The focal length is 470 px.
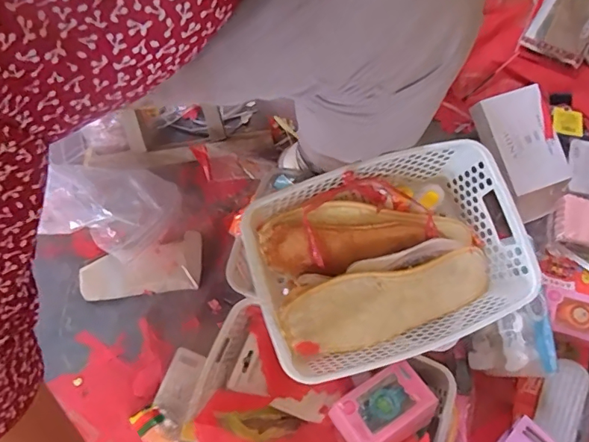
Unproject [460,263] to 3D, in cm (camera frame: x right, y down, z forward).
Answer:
(19.5, 5.0, 55.0)

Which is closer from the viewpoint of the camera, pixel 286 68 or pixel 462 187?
pixel 286 68

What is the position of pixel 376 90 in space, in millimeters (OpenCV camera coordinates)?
(59, -93, 338)

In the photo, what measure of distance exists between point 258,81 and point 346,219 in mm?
219

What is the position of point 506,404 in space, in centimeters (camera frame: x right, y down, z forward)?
(29.6, 25.6, 65.4)

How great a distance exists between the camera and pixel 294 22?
1.036ft

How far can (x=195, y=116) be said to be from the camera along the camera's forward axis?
2.602ft

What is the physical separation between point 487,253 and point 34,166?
1.574 ft

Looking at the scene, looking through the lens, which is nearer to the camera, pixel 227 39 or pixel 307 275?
pixel 227 39

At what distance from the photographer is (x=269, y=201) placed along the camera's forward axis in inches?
19.32

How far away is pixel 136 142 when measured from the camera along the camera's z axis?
0.734m

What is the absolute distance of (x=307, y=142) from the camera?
0.531m

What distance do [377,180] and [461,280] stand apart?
15.3cm

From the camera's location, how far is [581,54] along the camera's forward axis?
765 millimetres

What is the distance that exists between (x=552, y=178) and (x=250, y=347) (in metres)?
0.490

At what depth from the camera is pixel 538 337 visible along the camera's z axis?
23.40 inches

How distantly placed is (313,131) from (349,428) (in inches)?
12.98

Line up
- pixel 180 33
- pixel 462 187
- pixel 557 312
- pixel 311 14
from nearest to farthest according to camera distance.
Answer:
pixel 180 33
pixel 311 14
pixel 462 187
pixel 557 312

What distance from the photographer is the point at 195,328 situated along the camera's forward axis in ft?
2.274

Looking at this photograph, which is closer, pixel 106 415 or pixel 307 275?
pixel 307 275

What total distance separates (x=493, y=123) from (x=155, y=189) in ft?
1.677

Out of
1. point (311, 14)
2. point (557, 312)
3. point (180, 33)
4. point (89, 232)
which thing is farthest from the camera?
point (89, 232)

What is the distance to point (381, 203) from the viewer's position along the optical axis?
55.5 cm
